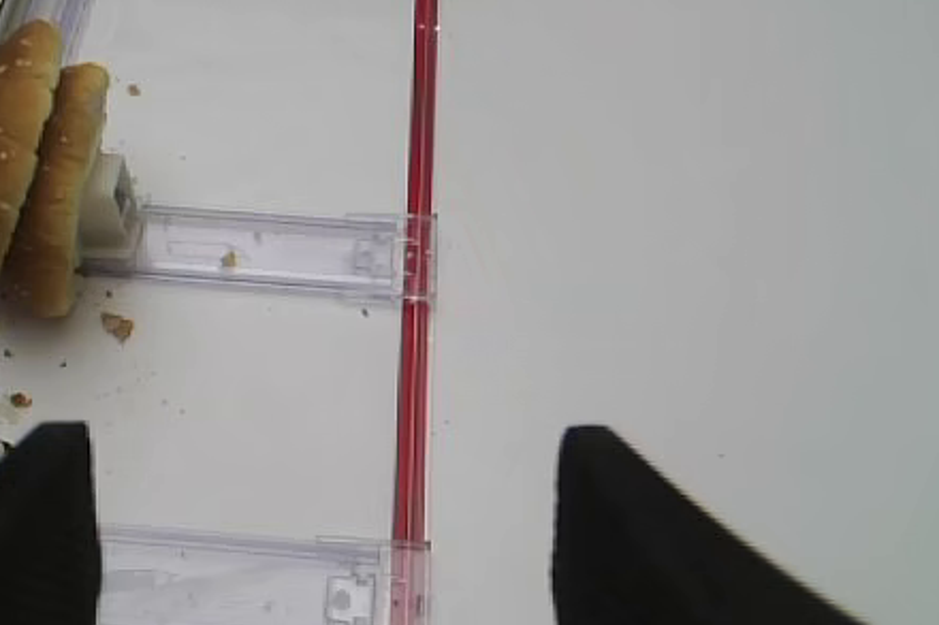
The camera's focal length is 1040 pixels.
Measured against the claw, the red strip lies right.
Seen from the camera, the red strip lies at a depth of 14.9 inches.
